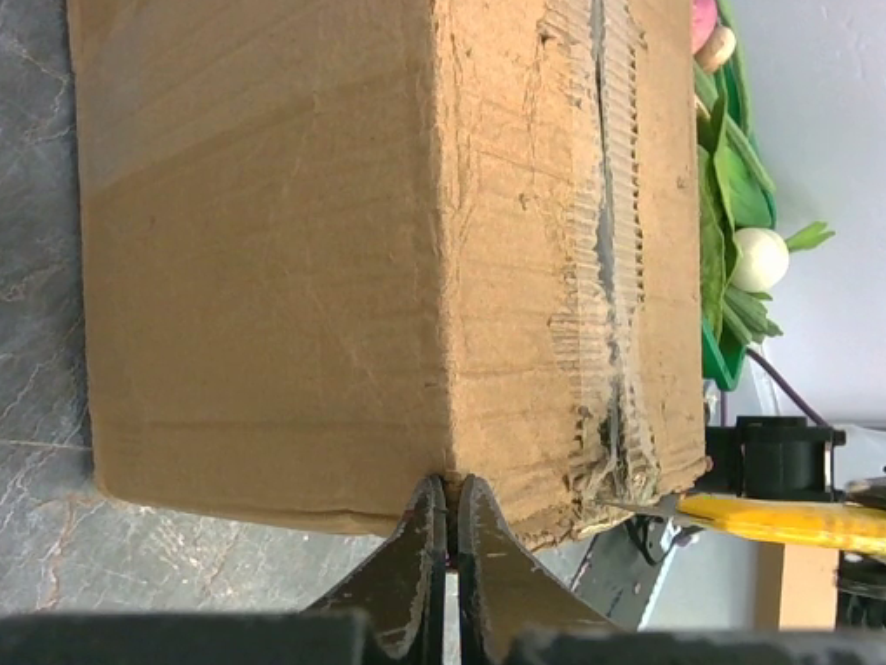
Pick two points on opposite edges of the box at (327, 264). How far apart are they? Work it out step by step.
True span ≈ 21.6 cm
Endpoints: (84, 264), (697, 264)
Apparent span = 697 - 84 = 613 px
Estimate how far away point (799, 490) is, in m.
0.54
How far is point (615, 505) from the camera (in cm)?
19.7
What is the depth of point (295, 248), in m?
0.16
